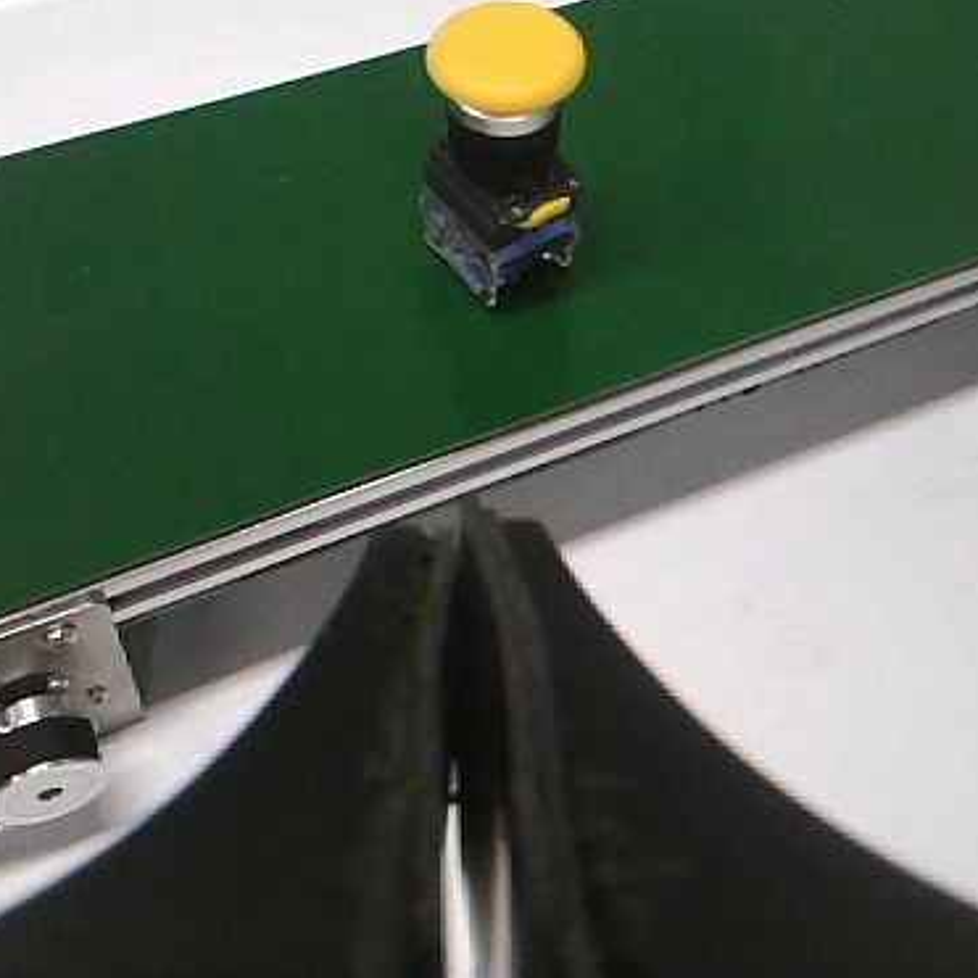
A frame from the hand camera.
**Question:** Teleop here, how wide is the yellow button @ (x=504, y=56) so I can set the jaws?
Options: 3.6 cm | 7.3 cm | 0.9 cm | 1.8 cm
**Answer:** 3.6 cm

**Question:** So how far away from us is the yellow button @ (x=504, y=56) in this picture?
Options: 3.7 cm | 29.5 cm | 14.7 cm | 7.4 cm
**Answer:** 29.5 cm

